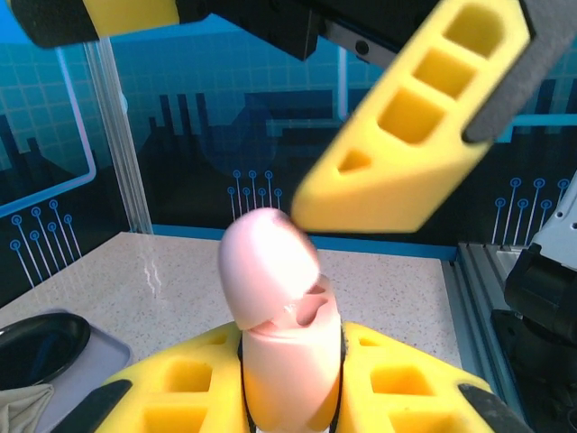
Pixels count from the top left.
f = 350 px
- Between the spot at pixel (x=394, y=310) and the spot at pixel (x=488, y=198), how far is it? Report lengths in centimeters. Answer in JSON.
- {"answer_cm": 29.8}
- Between the spot at pixel (x=475, y=268) and the spot at pixel (x=491, y=213), how far is it? Report lengths in centimeters. Answer in JSON.
- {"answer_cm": 11.8}
- Between the spot at pixel (x=462, y=106) and the spot at pixel (x=48, y=74), how far is it? Report lengths in centimeters. Answer in JSON.
- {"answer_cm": 77.8}
- From where the camera is, is the spot at pixel (x=488, y=198) the more distant one compared to the spot at pixel (x=394, y=310)? Answer in JSON.
- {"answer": true}
- The spot at pixel (x=251, y=394) vs the spot at pixel (x=475, y=268), which is nearer the lens? Answer in JSON.
- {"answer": "spot at pixel (x=251, y=394)"}
- Is the spot at pixel (x=491, y=213) further away from the camera than the spot at pixel (x=462, y=106)? Answer in JSON.
- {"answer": true}
